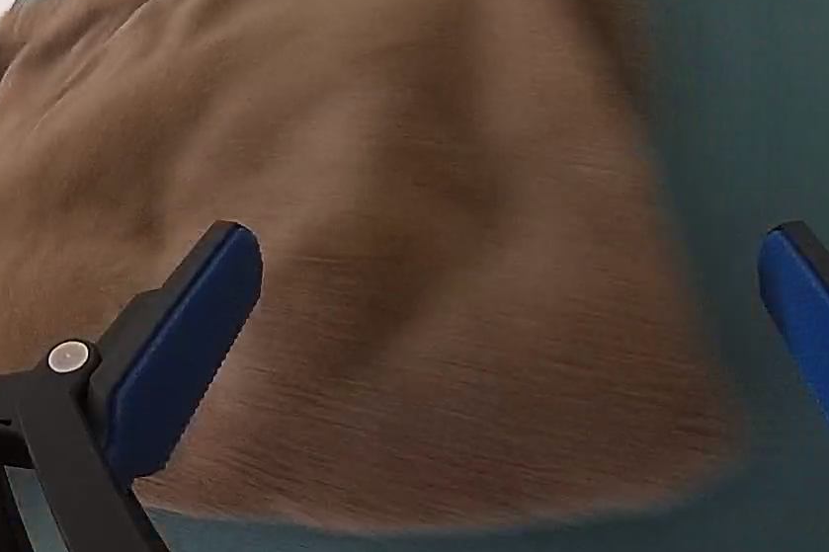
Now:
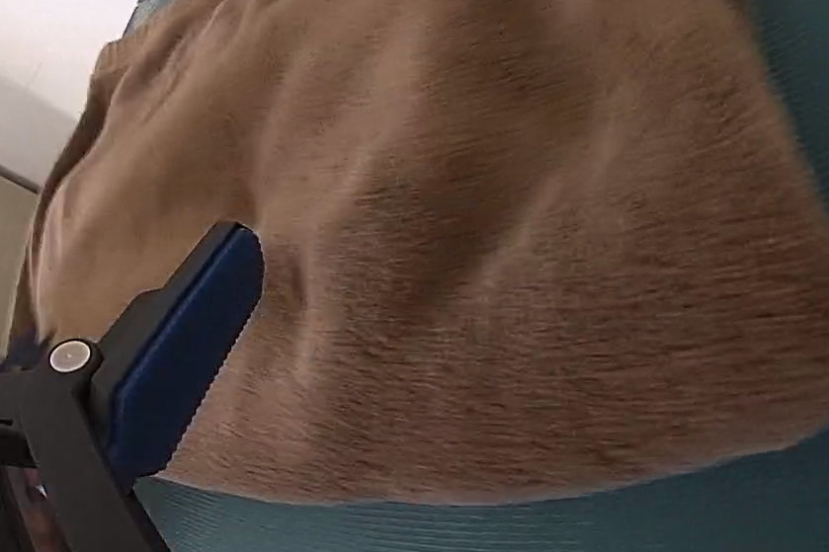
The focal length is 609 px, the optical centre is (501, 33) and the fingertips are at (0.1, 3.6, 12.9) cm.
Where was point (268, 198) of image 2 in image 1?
[182, 226]
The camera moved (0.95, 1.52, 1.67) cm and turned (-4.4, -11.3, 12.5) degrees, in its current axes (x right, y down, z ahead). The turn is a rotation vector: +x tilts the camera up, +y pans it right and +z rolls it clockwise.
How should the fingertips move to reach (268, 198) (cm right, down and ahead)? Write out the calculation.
Match in image 1: (182, 226)
Lens distortion: too large to triangulate
Depth by eye ~ 14.8 cm
Right of the camera ~ -6.2 cm
Down from the camera ~ 4.4 cm
From the fingertips = (right, down, depth) - fingertips = (-6.2, 4.4, 14.8) - (0.1, 3.6, 12.9) = (-6.3, 0.8, 1.9) cm
Between the fingers? no
